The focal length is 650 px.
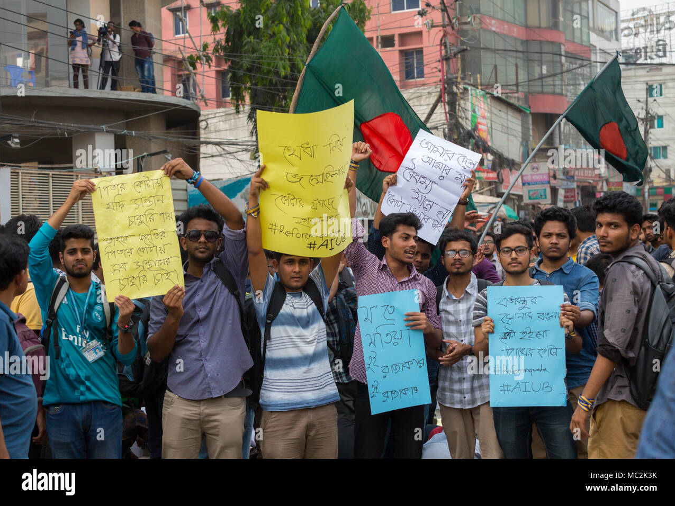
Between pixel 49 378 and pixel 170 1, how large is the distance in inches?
694

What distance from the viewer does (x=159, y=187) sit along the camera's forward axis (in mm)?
3931

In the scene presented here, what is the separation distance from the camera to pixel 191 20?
111 feet

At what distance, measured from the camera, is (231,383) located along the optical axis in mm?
3859

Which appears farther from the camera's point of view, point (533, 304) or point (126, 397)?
point (126, 397)

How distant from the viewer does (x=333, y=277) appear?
14.0 ft

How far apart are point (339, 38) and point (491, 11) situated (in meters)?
29.7

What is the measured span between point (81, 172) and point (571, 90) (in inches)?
1249

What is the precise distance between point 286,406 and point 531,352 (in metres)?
1.54

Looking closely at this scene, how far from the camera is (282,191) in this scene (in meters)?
4.04

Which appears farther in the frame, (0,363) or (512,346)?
(512,346)

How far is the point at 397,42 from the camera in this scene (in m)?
33.1

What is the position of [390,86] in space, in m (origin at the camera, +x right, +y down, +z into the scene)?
(0.47, -1.49, 5.78)

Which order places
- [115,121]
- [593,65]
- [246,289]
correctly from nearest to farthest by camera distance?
[246,289] < [115,121] < [593,65]

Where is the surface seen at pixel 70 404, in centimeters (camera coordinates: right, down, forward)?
(-166, 94, 404)

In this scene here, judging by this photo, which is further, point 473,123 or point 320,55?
point 473,123

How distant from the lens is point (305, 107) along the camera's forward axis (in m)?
5.23

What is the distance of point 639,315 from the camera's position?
340 cm

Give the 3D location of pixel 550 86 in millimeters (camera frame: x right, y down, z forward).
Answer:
(12053, -9407, 36622)

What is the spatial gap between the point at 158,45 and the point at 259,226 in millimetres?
17939

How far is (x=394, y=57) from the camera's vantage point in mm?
33179

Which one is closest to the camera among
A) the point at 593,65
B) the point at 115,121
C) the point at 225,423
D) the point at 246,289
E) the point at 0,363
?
the point at 0,363
